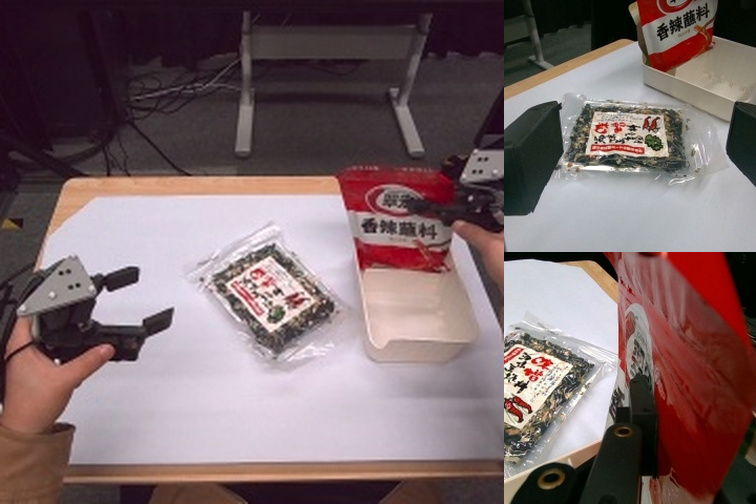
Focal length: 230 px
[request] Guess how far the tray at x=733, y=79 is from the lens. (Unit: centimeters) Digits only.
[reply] 48.8
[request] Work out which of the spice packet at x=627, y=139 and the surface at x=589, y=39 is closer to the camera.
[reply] spice packet at x=627, y=139
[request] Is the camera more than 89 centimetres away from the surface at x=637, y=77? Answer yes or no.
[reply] no
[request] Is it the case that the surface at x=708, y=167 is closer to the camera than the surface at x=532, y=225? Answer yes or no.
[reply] no
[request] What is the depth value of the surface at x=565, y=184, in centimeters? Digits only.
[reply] 30.2
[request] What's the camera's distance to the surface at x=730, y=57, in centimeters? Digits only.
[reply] 47.2
